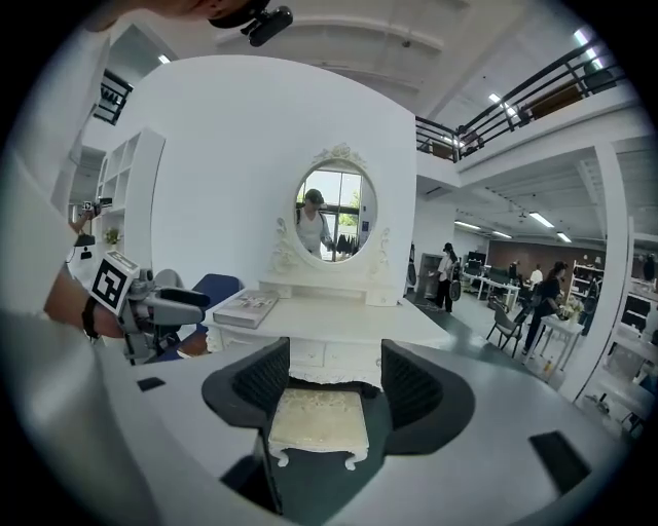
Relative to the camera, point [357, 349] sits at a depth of 497 millimeters.
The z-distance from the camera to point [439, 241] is 3624 millimeters.
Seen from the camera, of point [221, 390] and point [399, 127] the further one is point [399, 127].
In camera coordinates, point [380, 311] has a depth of 702 millimeters.
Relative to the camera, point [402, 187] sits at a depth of 801 millimeters.
